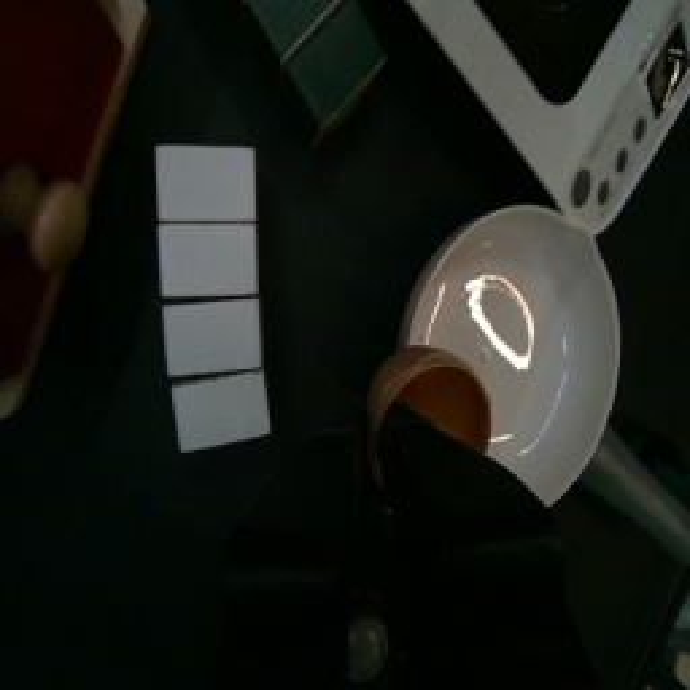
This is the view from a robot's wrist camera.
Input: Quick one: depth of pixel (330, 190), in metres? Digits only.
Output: 0.193
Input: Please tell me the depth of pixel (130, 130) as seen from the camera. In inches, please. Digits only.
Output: 6.8
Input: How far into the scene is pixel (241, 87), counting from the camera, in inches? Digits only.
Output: 7.1
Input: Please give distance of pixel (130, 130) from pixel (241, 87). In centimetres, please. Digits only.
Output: 4.8
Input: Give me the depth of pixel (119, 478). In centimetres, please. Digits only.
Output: 18.9
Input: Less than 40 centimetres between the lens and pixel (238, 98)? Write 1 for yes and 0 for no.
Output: 1
